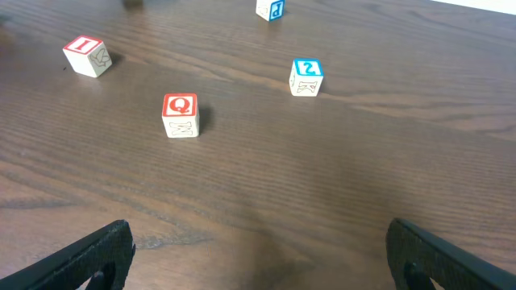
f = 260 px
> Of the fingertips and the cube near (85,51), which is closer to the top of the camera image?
the cube near (85,51)
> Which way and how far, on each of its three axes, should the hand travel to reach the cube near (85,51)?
18.4 cm left; 4.6 cm up; 22.0 cm forward
